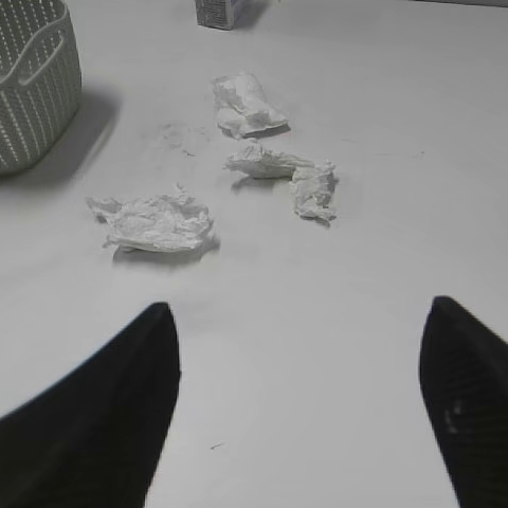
How far apart are the fingertips and the basket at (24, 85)? Round it.
Answer:
Approximately 14 in.
